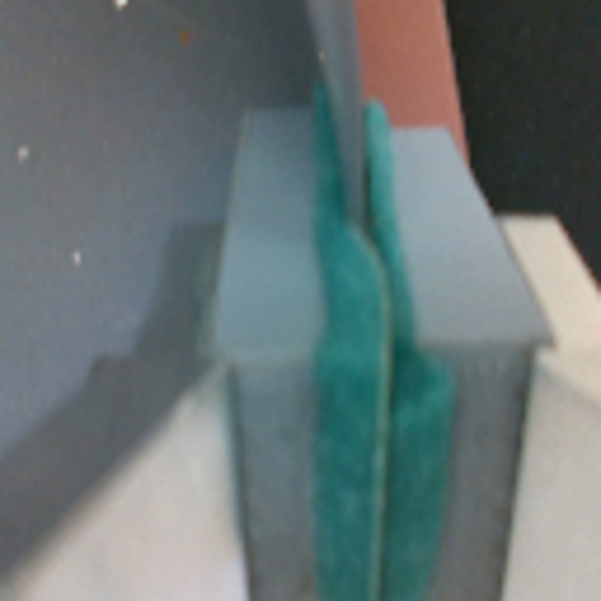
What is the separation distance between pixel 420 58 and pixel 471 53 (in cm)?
4.9

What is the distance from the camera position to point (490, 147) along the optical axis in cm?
18.1

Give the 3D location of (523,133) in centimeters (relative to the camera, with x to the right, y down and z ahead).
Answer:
(7.0, -4.0, 17.9)

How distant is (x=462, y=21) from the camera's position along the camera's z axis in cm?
16.8

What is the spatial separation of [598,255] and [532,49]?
57 millimetres

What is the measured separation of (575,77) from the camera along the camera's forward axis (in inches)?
6.85

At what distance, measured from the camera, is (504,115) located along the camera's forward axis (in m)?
0.177

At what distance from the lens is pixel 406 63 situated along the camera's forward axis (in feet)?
0.431

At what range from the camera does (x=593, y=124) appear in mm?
178

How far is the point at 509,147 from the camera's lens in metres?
0.181

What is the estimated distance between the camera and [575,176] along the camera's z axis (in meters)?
0.183

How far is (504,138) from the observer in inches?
7.08

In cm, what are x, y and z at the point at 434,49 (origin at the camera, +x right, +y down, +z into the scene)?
(3.1, -4.4, 13.1)

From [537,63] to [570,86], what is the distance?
0.012m

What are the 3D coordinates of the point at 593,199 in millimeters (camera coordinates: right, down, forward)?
(95, -26, 186)
